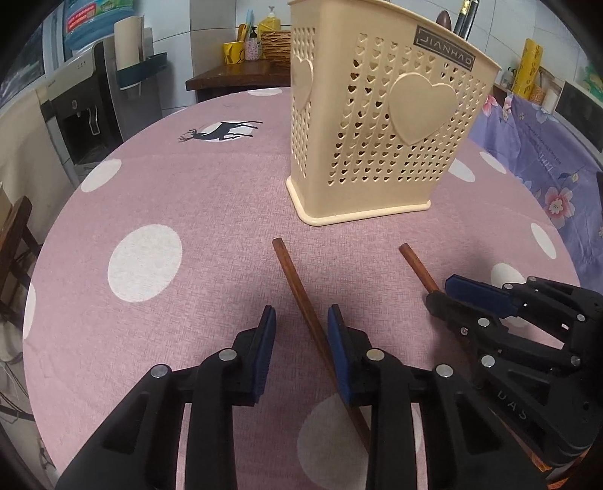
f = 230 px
### What depth does the camera see pixel x=177, y=163 at?
(1) 0.368 m
(2) 0.214 m
(2)

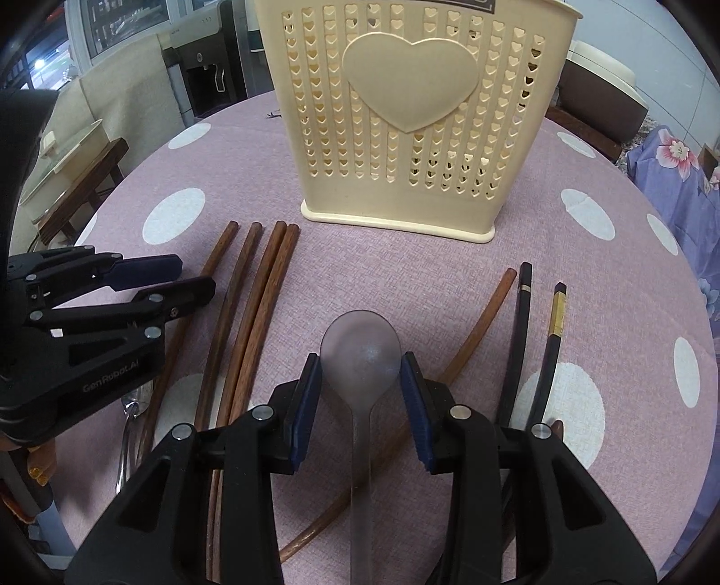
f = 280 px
### What depth does the camera see pixel x=573, y=225 at?
(1) 0.180 m
(2) 0.818 m
(3) 0.384 m
(1)

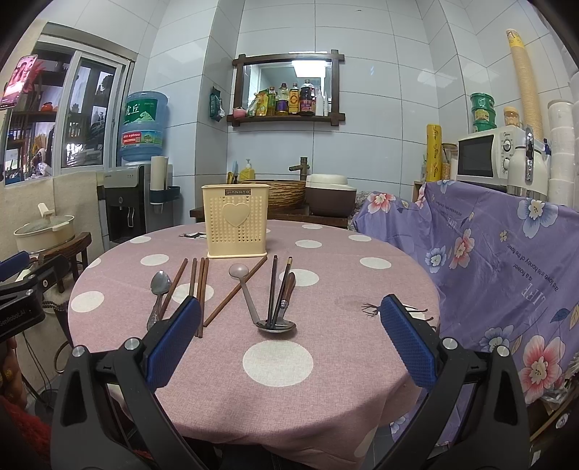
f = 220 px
### What depth does the camera see pixel x=187, y=172 at?
(1) 1.097 m
(2) 2.290 m
(3) 0.525 m
(4) 4.783 m
(1)

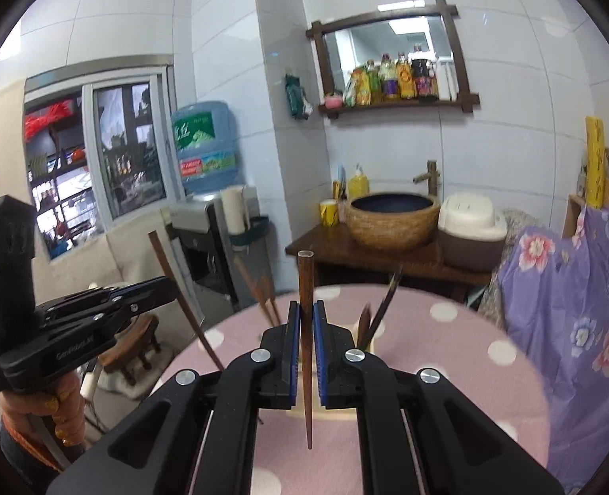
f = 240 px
### What depth does the camera see pixel x=434, y=92 at?
(1) 0.398 m
(2) 0.724 m
(3) 1.318 m
(2)

